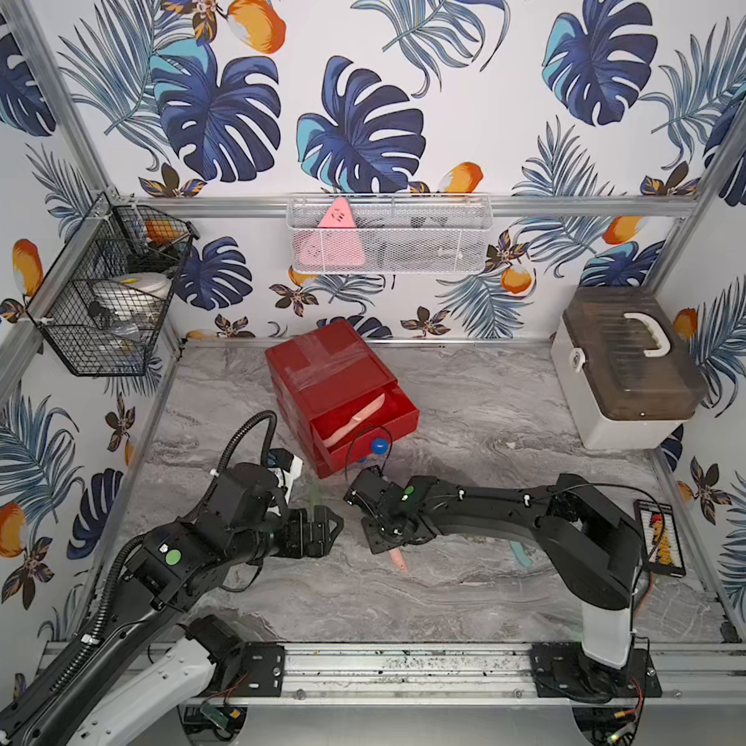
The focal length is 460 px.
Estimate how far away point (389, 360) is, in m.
1.199
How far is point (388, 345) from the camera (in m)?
1.275
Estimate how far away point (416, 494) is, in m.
0.665
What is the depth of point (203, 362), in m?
1.211
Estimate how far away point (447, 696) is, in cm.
74.8
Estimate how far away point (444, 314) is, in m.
1.216
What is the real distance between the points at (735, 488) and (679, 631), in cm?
28.3
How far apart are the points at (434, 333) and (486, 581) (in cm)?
65.6
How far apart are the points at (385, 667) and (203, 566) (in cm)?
44.4
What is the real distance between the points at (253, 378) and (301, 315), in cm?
20.8
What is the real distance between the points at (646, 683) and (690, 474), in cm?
45.2
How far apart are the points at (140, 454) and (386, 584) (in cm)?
64.4
